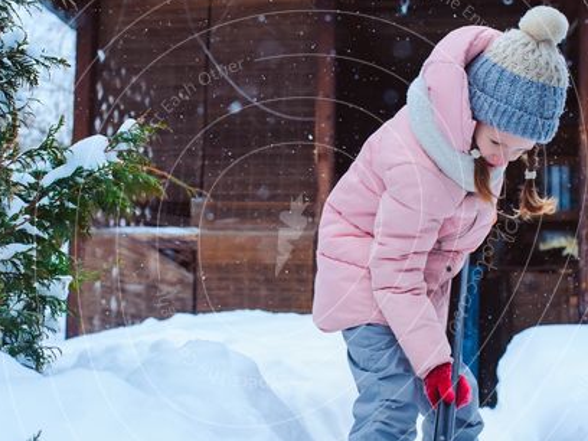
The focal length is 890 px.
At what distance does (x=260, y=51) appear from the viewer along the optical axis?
7806 mm

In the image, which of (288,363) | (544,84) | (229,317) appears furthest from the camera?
(229,317)

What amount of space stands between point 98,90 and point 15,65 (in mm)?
5133

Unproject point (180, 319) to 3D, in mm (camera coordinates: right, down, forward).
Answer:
(-841, 735, 6549)

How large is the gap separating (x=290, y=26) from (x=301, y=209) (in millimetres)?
1566

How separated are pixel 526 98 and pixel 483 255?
778 millimetres

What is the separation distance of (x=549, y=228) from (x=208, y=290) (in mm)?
3366

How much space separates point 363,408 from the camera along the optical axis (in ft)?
9.53

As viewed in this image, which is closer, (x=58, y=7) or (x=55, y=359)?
(x=55, y=359)

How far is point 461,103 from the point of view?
107 inches

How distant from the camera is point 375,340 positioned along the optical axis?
2924mm

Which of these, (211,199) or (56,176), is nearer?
(56,176)

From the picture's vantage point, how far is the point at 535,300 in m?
7.28

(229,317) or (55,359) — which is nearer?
(55,359)

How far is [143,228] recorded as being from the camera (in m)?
7.52

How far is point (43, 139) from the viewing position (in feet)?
10.4

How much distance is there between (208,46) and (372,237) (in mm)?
5340

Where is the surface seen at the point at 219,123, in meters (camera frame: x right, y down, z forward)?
(-0.67, -0.87, 8.04)

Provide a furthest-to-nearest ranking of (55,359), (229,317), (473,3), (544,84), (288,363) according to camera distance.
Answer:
(473,3), (229,317), (288,363), (55,359), (544,84)

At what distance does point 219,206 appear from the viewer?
788cm

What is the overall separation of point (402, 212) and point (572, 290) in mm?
4652

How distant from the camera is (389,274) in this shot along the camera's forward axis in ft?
9.04

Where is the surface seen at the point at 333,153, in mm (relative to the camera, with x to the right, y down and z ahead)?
(323, -543, 7283)
